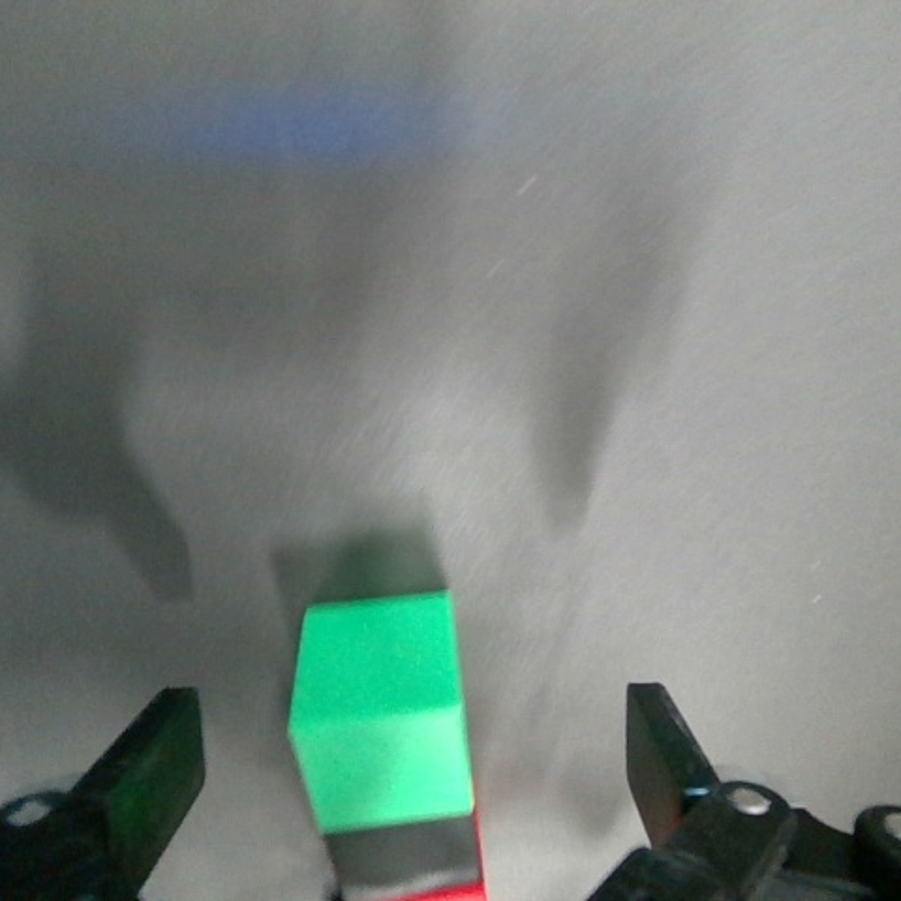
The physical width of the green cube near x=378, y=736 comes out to 3.5 cm.
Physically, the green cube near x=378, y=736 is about 5.0 cm in length.
